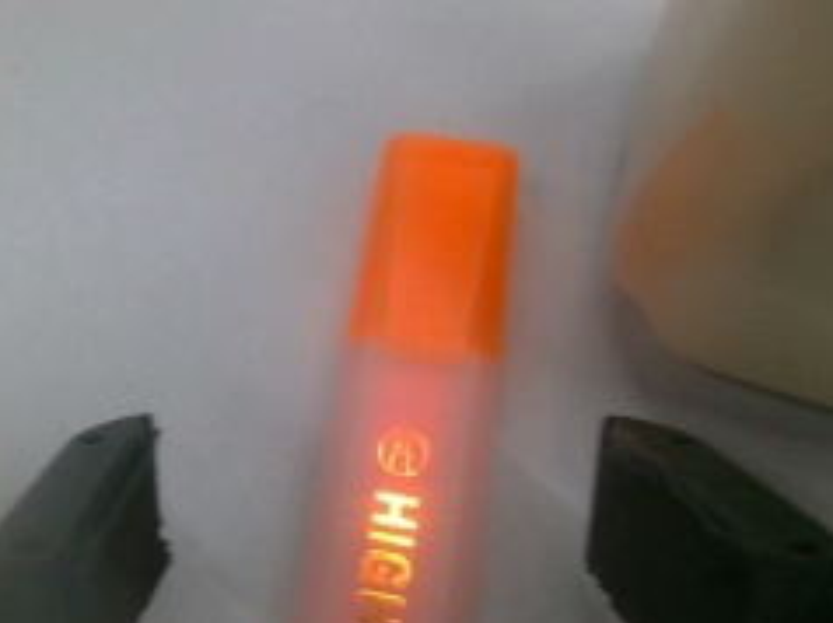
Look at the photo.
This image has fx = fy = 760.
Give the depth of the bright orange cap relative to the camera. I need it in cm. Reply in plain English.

Roughly 11.6 cm from the viewpoint.

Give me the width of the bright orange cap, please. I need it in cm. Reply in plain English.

Something like 2.1 cm.

